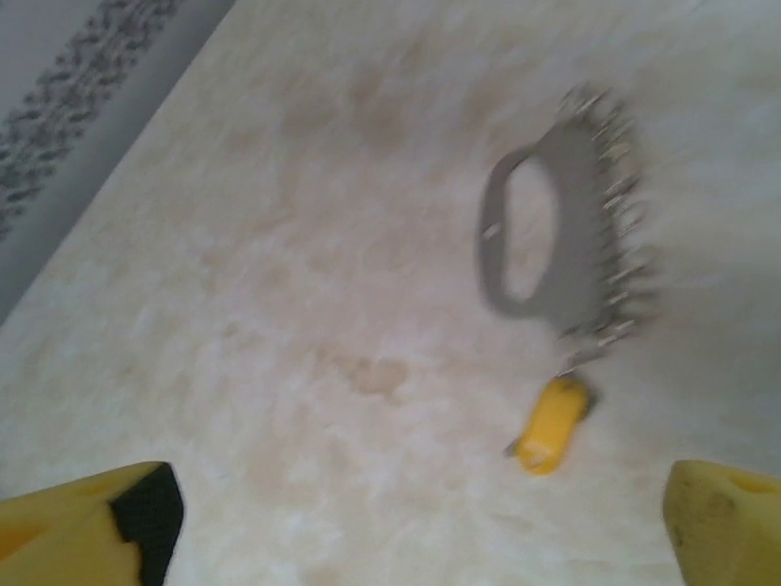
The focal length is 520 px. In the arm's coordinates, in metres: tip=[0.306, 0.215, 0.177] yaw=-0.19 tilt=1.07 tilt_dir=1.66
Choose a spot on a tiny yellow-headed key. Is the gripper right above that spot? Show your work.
Tiny yellow-headed key: at (564, 404)
Spot straight below the gripper: (598, 555)
Offset right in the picture ≈ -0.003 m
Offset up in the picture ≈ 0.066 m
Picture right, in the arm's axes = (cos(yaw), sin(yaw)) = (cos(-0.19), sin(-0.19)) = (0.982, -0.189)
Picture up, in the arm's axes = (-sin(yaw), cos(yaw)) = (0.189, 0.982)
Move = offset right × picture right + offset up × picture up = -0.003 × (0.982, -0.189) + 0.066 × (0.189, 0.982) = (0.010, 0.065) m
Goal = tip + move = (0.306, 0.215) + (0.010, 0.065) = (0.316, 0.280) m
Length of the move = √(0.010² + 0.065²) = 0.066 m
Lined up (within 0.02 m)? 0.066 ≥ 0.02, so no
